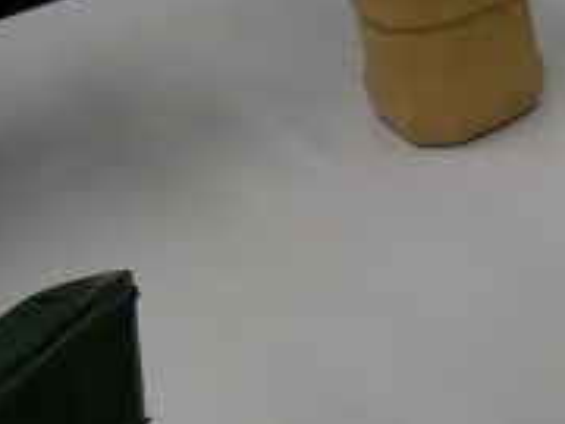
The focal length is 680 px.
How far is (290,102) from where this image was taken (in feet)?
1.243

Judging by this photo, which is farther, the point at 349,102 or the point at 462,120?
the point at 349,102

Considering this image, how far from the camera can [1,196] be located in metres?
0.372

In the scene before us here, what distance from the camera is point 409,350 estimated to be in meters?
0.218

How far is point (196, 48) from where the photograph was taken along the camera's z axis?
18.58 inches

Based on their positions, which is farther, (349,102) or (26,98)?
(26,98)

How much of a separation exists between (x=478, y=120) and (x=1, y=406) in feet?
0.867

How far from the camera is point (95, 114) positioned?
426 millimetres

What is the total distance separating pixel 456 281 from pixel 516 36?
0.120 m

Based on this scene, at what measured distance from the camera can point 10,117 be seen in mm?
452

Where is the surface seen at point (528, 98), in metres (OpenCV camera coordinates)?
(0.114, -0.053, 0.305)

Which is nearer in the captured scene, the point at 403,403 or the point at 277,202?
the point at 403,403

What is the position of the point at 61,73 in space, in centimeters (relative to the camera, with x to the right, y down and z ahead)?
(-14.4, -9.1, 49.2)

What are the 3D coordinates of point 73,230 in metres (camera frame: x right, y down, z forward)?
(-0.092, 0.009, 0.330)

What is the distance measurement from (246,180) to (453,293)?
0.418 feet

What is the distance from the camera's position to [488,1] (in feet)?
0.894

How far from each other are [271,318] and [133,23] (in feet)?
1.182

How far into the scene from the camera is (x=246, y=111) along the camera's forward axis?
1.254 ft

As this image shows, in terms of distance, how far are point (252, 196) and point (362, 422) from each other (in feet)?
0.450

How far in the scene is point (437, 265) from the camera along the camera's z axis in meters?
0.245

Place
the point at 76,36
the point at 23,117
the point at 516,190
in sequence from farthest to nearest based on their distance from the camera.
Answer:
the point at 76,36
the point at 23,117
the point at 516,190

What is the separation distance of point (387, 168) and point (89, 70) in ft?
0.850

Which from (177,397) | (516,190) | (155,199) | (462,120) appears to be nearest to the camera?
(177,397)
